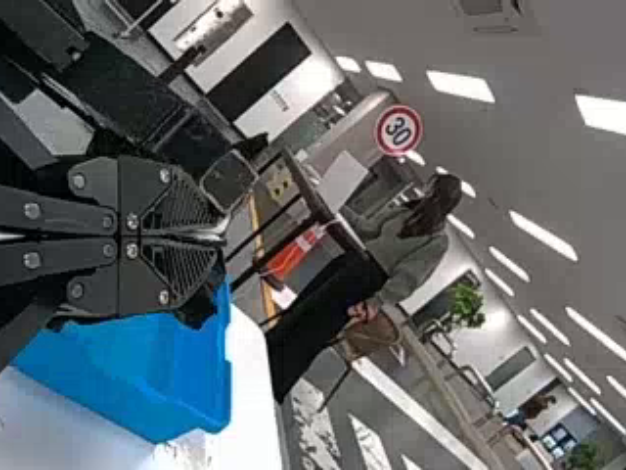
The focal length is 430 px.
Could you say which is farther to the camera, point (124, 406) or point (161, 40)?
point (161, 40)

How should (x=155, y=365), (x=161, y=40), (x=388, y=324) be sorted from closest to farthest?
(x=155, y=365) < (x=388, y=324) < (x=161, y=40)

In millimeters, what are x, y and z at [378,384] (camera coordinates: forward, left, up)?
(4214, -663, -1501)

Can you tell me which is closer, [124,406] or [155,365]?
[124,406]

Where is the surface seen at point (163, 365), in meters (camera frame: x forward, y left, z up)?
(0.541, 0.184, -0.161)

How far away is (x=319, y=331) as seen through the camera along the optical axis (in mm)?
2126

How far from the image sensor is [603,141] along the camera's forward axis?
2.801 meters

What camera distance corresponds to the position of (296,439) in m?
2.285

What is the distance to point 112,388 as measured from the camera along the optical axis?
1.306ft

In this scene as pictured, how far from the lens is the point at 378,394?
3.977 m

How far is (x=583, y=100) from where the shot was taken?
2625mm

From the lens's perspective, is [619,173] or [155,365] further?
[619,173]

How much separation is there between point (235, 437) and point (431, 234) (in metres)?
1.879

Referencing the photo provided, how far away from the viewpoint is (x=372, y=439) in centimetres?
309.2

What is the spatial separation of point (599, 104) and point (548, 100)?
551 millimetres

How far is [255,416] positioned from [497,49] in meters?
3.400

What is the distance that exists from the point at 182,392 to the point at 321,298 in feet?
5.321

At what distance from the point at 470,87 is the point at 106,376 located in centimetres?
416.8

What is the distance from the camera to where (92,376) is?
389mm

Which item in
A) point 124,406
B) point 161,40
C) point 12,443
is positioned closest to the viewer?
point 12,443

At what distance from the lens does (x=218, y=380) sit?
0.501 metres

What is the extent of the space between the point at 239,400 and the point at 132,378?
279 mm

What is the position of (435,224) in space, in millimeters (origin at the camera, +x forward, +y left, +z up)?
(2277, -671, 59)
